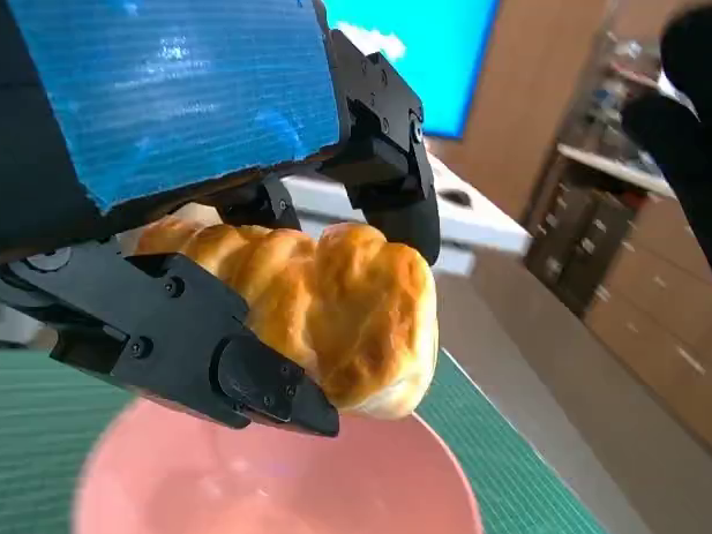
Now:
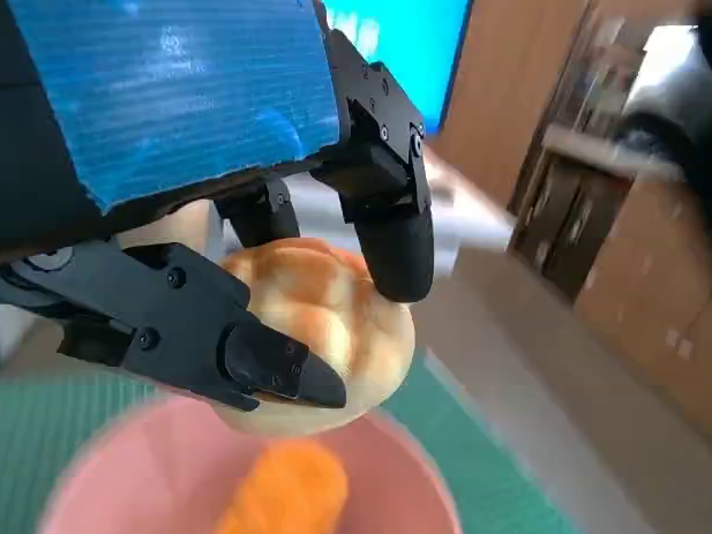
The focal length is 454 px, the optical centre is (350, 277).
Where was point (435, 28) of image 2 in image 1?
[459, 35]
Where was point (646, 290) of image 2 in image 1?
[658, 303]
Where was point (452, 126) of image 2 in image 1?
[469, 134]
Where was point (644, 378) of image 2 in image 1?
[653, 392]
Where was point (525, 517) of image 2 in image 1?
[536, 496]
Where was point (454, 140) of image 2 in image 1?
[471, 152]
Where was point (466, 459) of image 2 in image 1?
[481, 441]
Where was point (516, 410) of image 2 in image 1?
[522, 416]
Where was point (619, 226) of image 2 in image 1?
[632, 239]
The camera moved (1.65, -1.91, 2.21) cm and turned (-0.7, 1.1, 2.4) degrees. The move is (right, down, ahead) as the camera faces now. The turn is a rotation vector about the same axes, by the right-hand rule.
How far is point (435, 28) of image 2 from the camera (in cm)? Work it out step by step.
Match in image 1: (459, 35)
Lens distortion: small
Corrected for the turn = (459, 35) rotated by (0.7, -1.1, -2.4) degrees = (440, 25)
Shift in x = 440 − 435 = 5 px, too small to triangulate
Depth ≈ 101.5 cm
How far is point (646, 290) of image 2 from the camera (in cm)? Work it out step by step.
Match in image 1: (658, 303)
Lens distortion: small
Corrected for the turn = (658, 303) rotated by (0.7, -1.1, -2.4) degrees = (646, 285)
Shift in y = 285 − 290 = -5 px, too small to triangulate
Depth ≈ 203.3 cm
